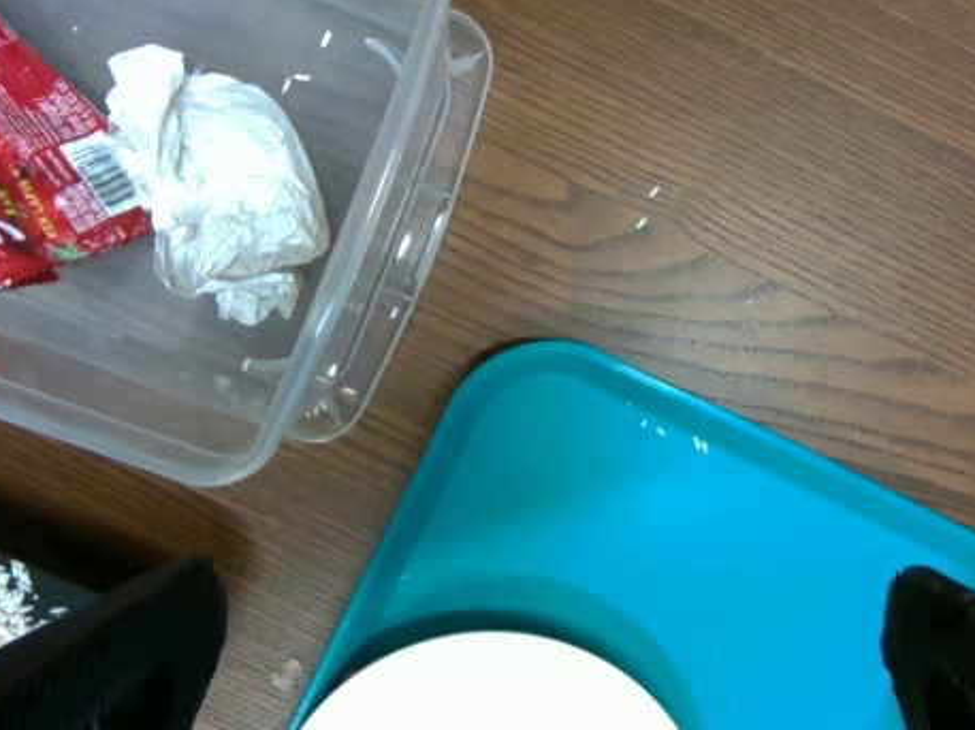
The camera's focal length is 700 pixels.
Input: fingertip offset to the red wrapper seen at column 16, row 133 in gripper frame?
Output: 19.6 cm left, 3.3 cm up, 18.7 cm forward
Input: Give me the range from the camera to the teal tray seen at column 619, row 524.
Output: about 30.6 cm
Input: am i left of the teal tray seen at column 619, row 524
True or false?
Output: true
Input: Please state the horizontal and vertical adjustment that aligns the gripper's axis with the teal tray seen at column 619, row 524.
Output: 2.8 cm right, 13.2 cm down
